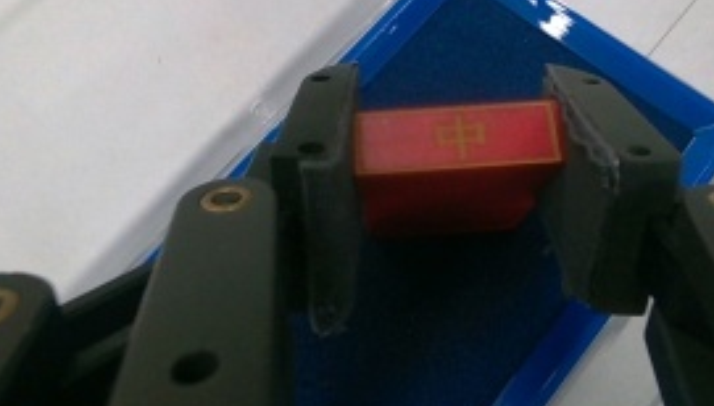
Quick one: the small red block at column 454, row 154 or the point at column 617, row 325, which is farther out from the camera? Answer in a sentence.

Looking at the point at column 617, row 325 and the small red block at column 454, row 154, the one further back is the point at column 617, row 325.

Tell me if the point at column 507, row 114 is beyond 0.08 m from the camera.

yes

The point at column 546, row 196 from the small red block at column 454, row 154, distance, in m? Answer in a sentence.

The small red block at column 454, row 154 lies at a distance from the point at column 546, row 196 of about 0.021 m.

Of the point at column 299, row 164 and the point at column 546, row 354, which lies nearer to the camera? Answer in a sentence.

Depth-wise, of the point at column 299, row 164 and the point at column 546, row 354, the nearer is the point at column 299, row 164.

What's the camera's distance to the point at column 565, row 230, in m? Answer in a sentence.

Looking through the camera, the point at column 565, row 230 is about 0.095 m away.

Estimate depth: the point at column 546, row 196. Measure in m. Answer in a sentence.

The distance between the lens and the point at column 546, row 196 is 0.102 m.

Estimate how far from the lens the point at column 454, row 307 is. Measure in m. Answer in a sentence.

The estimated depth of the point at column 454, row 307 from the camera is 0.118 m.

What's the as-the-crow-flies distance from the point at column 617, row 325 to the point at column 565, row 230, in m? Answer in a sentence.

The distance from the point at column 617, row 325 to the point at column 565, row 230 is 0.044 m.

